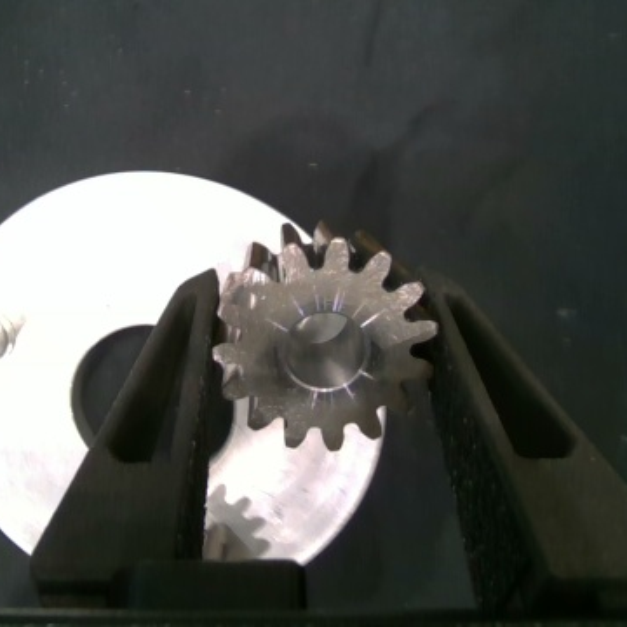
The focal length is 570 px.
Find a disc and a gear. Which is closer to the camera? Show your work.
Disc: pixel (77, 269), depth ≈ 16.3 cm
Gear: pixel (314, 357), depth ≈ 10.4 cm
Comparison: 10.4 < 16.3
Closer to the camera: gear
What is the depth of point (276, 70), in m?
0.156
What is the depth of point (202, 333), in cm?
9.9
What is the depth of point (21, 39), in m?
0.160
